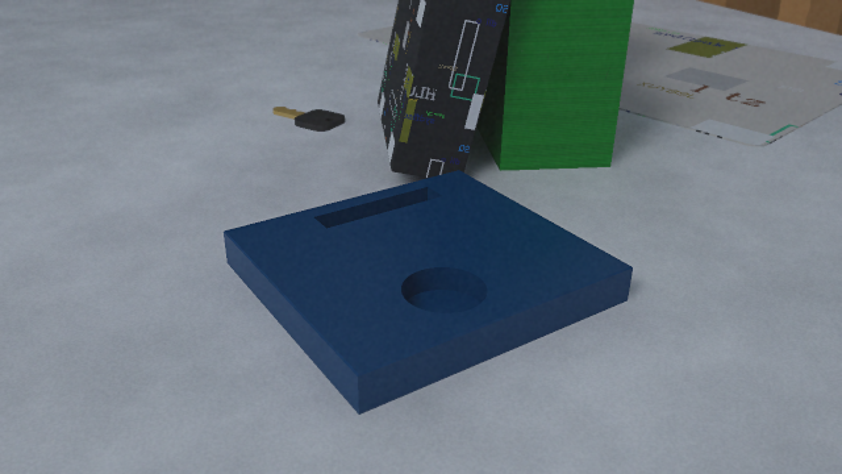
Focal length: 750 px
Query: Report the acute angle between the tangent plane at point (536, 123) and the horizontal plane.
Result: 90 deg
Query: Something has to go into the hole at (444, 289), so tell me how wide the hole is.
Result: 0.026 metres
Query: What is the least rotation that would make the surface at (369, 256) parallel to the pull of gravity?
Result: 90 deg
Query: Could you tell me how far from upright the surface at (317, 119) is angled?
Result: 89 deg
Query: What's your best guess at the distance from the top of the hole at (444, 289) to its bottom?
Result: 0.008 metres
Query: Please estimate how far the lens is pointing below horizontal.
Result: 28 deg
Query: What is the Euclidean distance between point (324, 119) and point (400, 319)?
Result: 0.203 metres
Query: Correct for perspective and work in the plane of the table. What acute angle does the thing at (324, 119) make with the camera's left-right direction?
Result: 33 deg
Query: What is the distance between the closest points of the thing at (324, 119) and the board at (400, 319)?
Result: 0.102 metres
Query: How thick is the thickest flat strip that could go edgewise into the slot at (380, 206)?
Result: 0.010 metres
